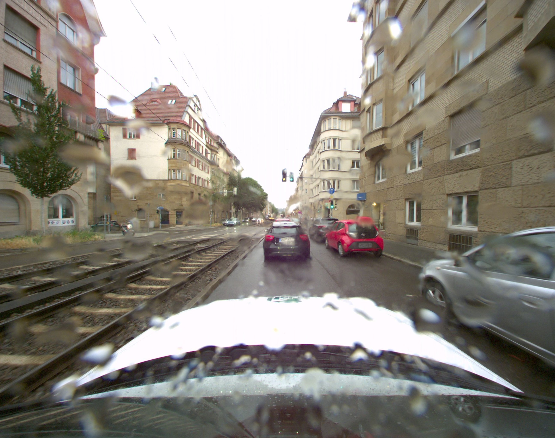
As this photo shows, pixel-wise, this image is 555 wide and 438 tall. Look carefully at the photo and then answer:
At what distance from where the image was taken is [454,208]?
27.5 ft

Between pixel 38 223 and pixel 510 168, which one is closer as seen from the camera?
pixel 510 168

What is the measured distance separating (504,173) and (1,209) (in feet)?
79.3

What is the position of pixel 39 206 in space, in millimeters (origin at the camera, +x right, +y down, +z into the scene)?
(-16127, -721, 13827)

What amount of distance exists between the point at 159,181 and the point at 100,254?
2840 centimetres

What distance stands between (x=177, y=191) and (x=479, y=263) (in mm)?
36272

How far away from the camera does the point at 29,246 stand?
9.74 metres

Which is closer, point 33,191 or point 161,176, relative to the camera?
point 33,191

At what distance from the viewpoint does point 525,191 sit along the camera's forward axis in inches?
228

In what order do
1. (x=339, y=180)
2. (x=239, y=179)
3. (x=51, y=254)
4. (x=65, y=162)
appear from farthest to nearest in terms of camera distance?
(x=239, y=179) → (x=339, y=180) → (x=65, y=162) → (x=51, y=254)

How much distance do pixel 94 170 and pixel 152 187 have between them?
10.2 metres

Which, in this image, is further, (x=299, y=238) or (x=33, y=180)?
(x=33, y=180)

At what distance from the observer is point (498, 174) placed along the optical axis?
6.51 m

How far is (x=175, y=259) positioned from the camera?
7559 millimetres

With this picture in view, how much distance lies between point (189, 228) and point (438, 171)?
3018 cm

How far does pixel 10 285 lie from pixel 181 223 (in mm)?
31561

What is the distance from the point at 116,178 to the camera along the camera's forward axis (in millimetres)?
33377

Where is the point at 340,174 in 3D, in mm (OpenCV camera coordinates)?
(9349, -6833, 32887)

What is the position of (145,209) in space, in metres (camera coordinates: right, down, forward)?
(-21.86, -1.25, 33.38)

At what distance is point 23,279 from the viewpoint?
5442mm

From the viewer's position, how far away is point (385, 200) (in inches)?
540

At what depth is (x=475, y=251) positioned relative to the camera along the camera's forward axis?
2.67 m

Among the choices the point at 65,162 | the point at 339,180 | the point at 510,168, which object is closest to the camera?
the point at 510,168
